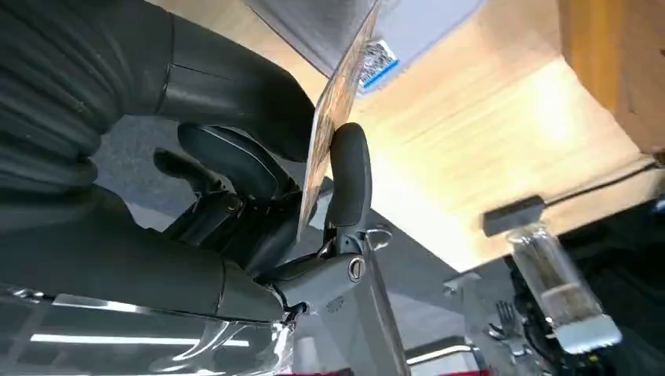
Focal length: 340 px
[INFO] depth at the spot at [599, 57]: 22 cm.
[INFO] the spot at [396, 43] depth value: 22 cm.
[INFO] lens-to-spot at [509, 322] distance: 172 cm.
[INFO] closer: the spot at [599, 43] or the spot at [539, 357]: The spot at [599, 43].
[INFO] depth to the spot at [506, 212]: 42 cm.
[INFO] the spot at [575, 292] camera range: 43 cm.
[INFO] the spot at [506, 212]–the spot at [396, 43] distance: 30 cm.
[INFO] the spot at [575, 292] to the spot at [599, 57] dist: 33 cm.
